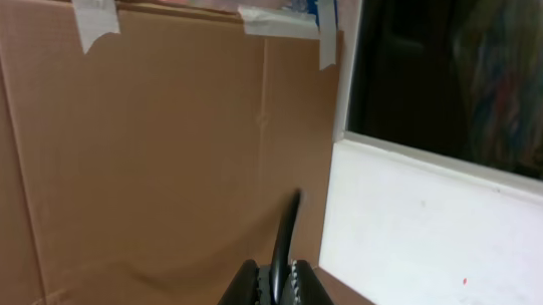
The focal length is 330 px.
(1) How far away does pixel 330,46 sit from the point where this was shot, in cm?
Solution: Around 70.4 centimeters.
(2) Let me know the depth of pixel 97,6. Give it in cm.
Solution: Around 39.5 centimeters.
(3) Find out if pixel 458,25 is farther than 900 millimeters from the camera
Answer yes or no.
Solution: No.
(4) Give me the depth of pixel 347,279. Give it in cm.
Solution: Around 80.7 centimeters.
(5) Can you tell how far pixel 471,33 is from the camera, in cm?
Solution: Around 58.6 centimeters.
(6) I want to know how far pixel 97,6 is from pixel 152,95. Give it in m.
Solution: Around 0.123 meters.
